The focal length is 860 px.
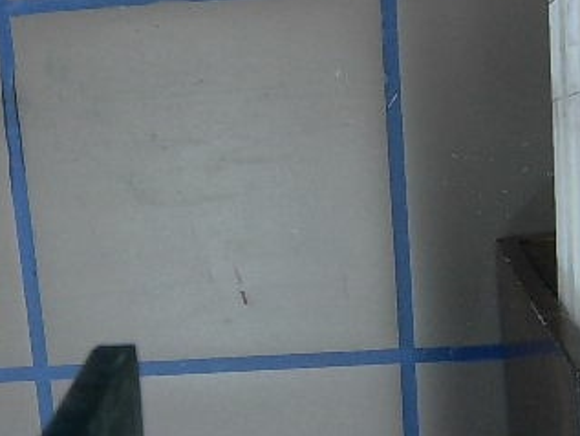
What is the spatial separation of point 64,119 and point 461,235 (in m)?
0.257

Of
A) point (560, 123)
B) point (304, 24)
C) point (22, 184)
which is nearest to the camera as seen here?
point (560, 123)

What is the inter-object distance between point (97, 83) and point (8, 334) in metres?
0.174

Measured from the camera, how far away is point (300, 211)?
53.5 centimetres

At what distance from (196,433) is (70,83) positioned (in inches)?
9.36

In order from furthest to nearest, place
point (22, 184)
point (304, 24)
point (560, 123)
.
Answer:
point (22, 184), point (304, 24), point (560, 123)

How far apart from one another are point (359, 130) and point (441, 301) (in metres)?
0.119

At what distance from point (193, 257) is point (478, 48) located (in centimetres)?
21.9

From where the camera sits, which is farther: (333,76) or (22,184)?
(22,184)

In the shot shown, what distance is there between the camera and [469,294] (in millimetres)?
535

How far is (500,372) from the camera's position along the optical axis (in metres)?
0.543

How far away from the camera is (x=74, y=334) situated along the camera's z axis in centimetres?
56.6

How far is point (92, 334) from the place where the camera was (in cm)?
56.5

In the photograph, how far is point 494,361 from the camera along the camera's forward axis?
542 millimetres

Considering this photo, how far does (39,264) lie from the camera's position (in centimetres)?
55.9

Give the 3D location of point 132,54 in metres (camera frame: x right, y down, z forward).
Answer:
(-0.096, -0.101, 0.524)

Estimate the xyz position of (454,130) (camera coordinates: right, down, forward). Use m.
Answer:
(0.100, -0.053, 0.515)

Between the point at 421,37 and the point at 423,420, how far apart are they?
9.53 inches

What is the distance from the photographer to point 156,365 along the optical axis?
22.24 inches

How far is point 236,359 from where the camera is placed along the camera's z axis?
1.834 ft

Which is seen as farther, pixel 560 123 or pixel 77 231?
pixel 77 231

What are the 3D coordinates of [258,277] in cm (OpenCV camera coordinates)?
(-1.9, 3.7, 54.6)
